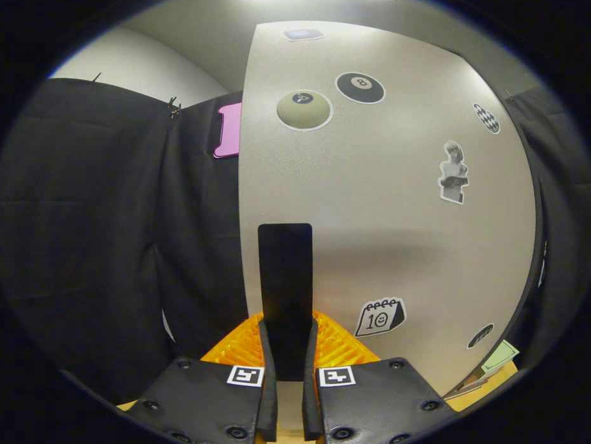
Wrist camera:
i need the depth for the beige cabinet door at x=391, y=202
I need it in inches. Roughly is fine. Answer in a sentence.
The depth of the beige cabinet door at x=391, y=202 is 5in.
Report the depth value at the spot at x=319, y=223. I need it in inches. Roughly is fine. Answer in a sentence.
Measured from the camera, the spot at x=319, y=223 is 5in away.
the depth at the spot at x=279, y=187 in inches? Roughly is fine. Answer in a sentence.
The photo places the spot at x=279, y=187 at a depth of 5in.
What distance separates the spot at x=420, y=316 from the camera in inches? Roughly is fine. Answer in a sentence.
From where the picture was taken, the spot at x=420, y=316 is about 5in away.
